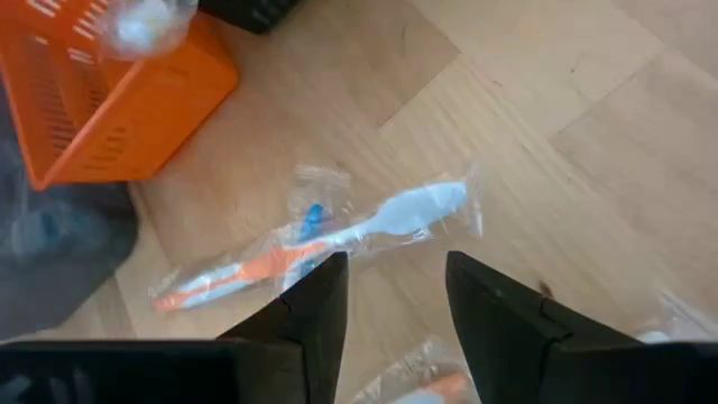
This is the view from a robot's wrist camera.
How far to the left or right of where the gripper is pointing is the orange-and-blue toothbrush at (x=314, y=241) in centimetres? Just the number. Use signs: + is left.
3.1
if the hand moves 2.8 centimetres straight ahead, does it still fall short of the orange-and-blue toothbrush at (x=314, y=241)
Write 1 for yes and 0 for no.
1
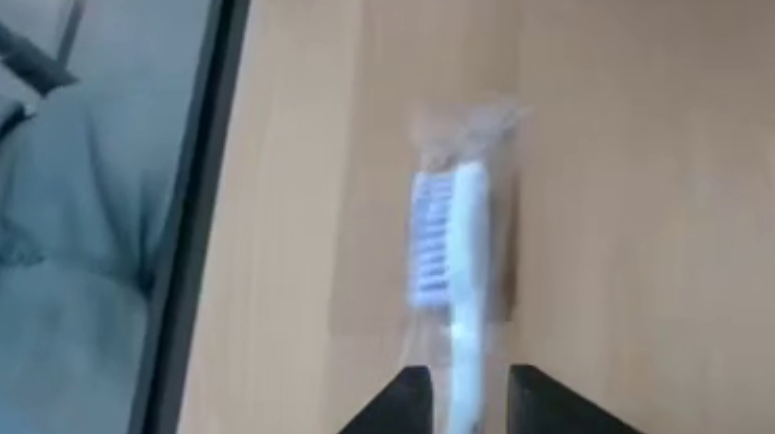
if the hand moves 2 centimetres straight ahead, does it still fall short of the wrapped toothbrush at (x=448, y=316)
Write 1 for yes and 0 for no.
1
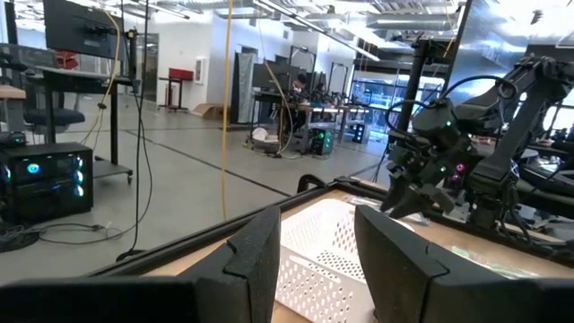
if the hand moves 24 centimetres straight ahead, does it still fall short of the basket at (x=323, y=242)
Write 1 for yes and 0 for no.
1
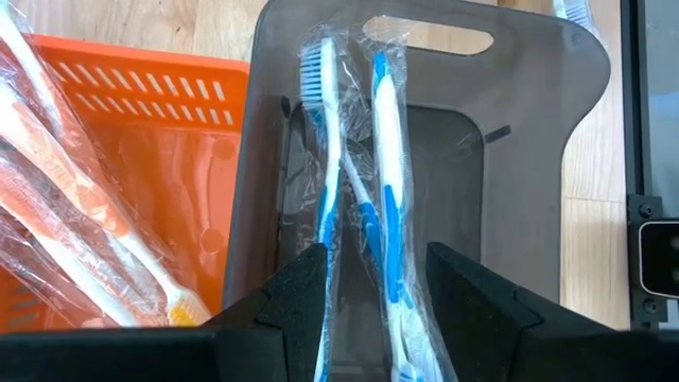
if the hand moves 4 centimetres straight ahead, does it still fall short of the orange slatted plastic basket at (x=159, y=138)
Write 1 for yes and 0 for no.
1
